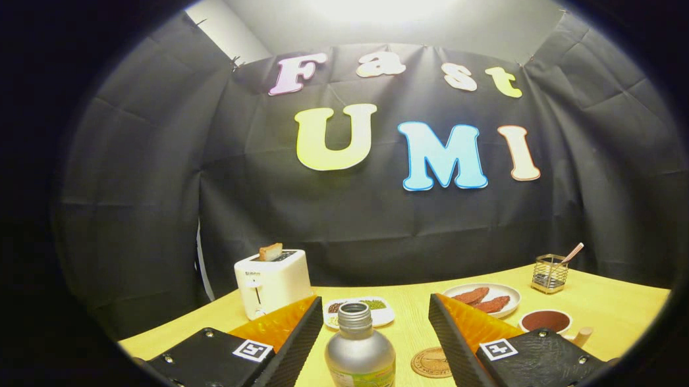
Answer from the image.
So how far is the spot at (x=348, y=326) from the white toaster @ (x=272, y=283)?
274 millimeters

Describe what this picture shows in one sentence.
A gripper's two jaws reach toward a grey bottle on a yellow table set with a toaster and plates of food, in front of a black backdrop with colourful letters on it.

What's the range from the camera to the round cork coaster @ (x=431, y=362)?
About 182 millimeters from the camera.

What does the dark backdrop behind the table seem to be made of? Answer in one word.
Fabric

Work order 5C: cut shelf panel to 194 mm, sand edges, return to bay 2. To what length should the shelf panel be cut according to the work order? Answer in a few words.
194 mm

Give the 3D distance separating the round cork coaster @ (x=431, y=362) and the small plate @ (x=381, y=312).
Roughly 178 millimeters.

How far off is the silver bottle @ (x=359, y=358) from the spot at (x=390, y=58)?
Somewhere around 1173 millimeters.

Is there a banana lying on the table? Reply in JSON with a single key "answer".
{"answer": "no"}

